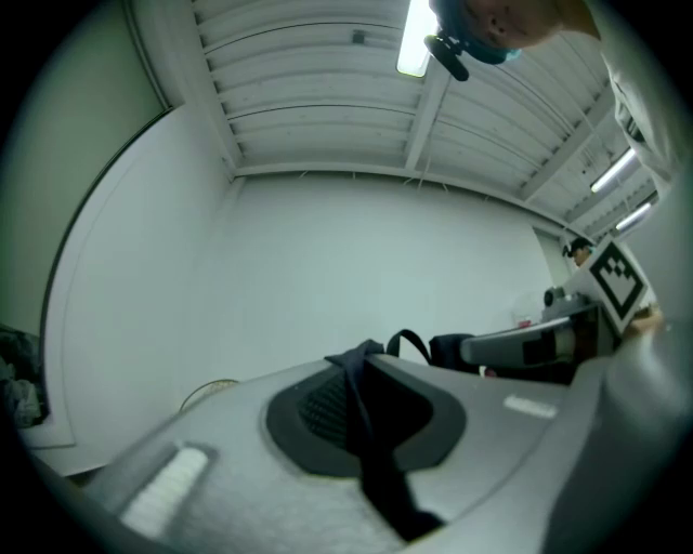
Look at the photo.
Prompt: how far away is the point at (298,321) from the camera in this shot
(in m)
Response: 1.151 metres.

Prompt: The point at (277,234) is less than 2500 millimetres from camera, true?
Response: Yes.

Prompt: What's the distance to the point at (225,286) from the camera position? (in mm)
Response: 1192 millimetres.

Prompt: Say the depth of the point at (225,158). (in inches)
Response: 52.6 inches.

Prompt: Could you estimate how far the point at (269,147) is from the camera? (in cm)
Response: 147.8 centimetres.

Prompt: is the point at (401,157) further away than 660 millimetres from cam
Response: Yes.

